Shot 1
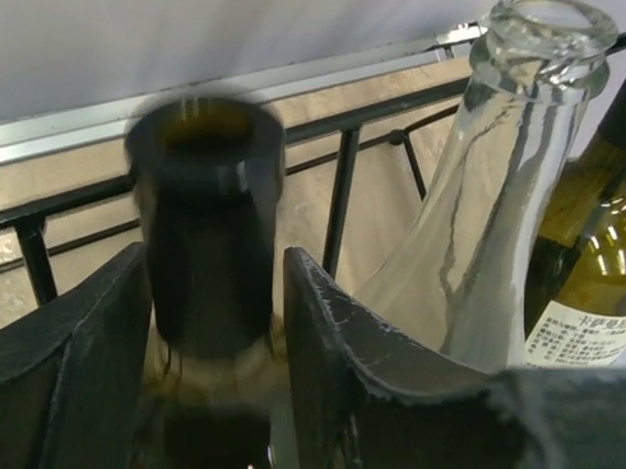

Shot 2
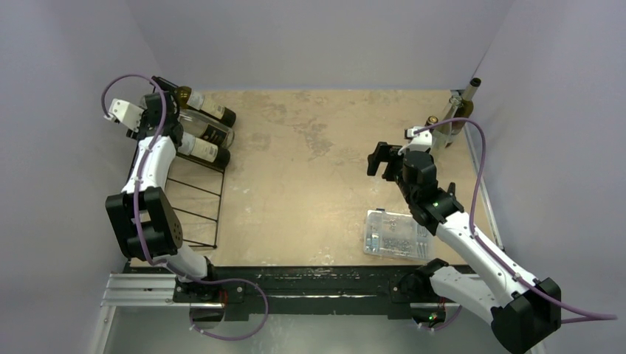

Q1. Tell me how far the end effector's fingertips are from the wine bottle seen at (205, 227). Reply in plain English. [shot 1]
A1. Distance from the fingertips to the wine bottle seen at (205, 227): 0.050 m.

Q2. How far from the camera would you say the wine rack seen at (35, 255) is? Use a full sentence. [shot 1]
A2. The distance from the camera to the wine rack seen at (35, 255) is 0.117 m.

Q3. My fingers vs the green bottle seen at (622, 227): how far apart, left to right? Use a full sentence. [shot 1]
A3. Centering the tool tip on the green bottle seen at (622, 227) calls for a sideways translation of 0.154 m to the right.

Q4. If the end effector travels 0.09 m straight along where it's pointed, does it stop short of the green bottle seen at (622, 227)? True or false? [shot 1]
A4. false

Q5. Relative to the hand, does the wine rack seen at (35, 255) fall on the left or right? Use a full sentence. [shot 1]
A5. To grasp the wine rack seen at (35, 255), the jaws have to slide left.

